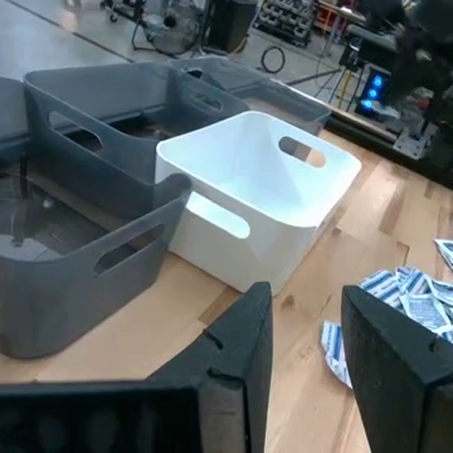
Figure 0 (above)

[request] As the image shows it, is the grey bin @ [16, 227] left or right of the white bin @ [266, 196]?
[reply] left
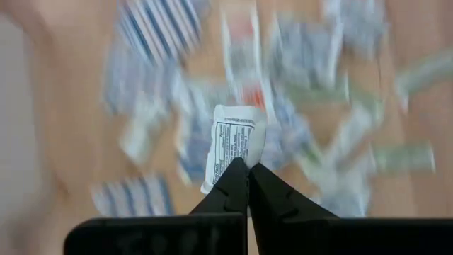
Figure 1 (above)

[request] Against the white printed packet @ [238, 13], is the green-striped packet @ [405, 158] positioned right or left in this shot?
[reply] right
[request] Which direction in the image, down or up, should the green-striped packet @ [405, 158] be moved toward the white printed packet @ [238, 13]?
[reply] up
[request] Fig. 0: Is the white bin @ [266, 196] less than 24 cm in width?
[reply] Yes
